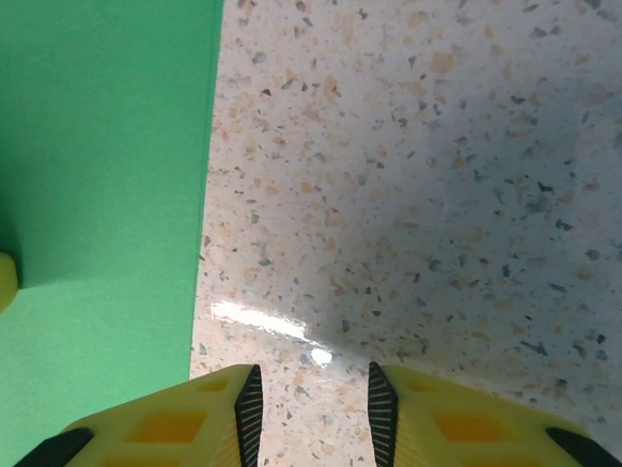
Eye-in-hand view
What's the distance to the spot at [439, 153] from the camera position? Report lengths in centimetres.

9 cm

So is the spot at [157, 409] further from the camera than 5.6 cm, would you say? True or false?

true

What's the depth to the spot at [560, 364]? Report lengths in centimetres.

9 cm

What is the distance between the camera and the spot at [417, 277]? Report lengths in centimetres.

10 cm

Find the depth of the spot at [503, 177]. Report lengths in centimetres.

8 cm

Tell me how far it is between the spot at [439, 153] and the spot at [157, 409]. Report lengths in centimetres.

7 cm

